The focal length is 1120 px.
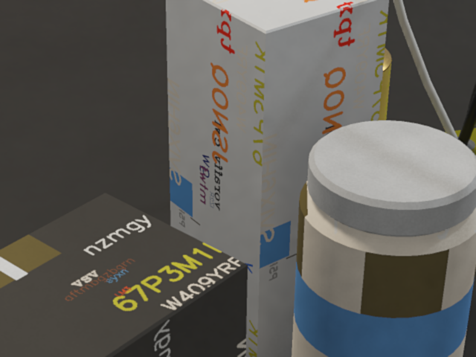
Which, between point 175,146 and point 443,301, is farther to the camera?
point 175,146

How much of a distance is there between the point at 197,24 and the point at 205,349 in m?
0.176

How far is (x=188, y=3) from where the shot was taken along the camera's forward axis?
1.567 ft

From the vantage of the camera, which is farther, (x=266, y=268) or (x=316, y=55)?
(x=266, y=268)

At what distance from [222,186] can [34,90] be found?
34.5 centimetres

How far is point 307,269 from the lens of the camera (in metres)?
0.437

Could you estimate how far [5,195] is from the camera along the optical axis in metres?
0.688

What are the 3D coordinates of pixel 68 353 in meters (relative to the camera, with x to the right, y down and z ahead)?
(-0.047, 0.048, 0.311)

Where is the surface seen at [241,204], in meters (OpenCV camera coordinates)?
(0.001, 0.012, 0.494)

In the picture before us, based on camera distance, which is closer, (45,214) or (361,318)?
(361,318)

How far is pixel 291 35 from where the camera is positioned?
44.9 cm

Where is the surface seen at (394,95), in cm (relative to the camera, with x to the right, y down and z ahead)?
(11.3, -6.0, 80.9)

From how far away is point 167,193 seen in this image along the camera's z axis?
692 millimetres

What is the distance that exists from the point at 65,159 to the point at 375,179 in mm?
351

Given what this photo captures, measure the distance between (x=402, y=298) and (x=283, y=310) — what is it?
0.368 feet

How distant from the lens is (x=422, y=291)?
418 millimetres

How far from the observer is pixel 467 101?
80.3 cm

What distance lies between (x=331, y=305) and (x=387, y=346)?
0.027m

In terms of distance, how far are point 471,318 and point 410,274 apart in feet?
0.624

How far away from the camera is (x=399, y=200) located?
1.321 ft

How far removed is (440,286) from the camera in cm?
42.0

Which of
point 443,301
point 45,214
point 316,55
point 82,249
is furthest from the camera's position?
point 45,214

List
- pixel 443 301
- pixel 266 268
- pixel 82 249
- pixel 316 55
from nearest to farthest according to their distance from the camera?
1. pixel 82 249
2. pixel 443 301
3. pixel 316 55
4. pixel 266 268
